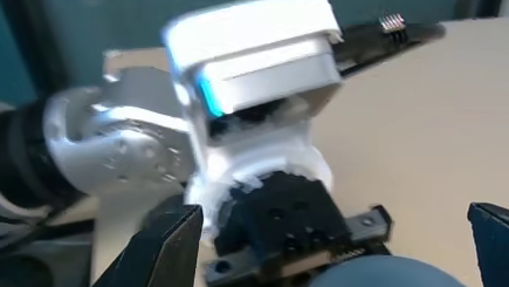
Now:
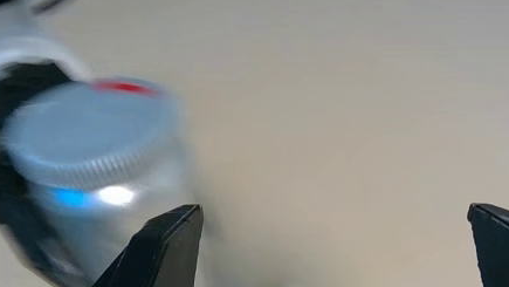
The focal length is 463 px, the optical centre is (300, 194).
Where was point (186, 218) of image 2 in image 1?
on the gripper
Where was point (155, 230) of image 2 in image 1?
on the gripper
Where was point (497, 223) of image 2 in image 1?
on the gripper
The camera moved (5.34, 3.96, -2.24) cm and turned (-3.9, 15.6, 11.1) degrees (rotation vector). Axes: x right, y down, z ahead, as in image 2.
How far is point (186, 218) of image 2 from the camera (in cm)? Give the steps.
In image 1: it moves with the camera, so can't triangulate
Depth ≈ 11.5 cm
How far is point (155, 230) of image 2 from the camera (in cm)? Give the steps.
In image 1: it moves with the camera, so can't triangulate
Depth ≈ 10.5 cm
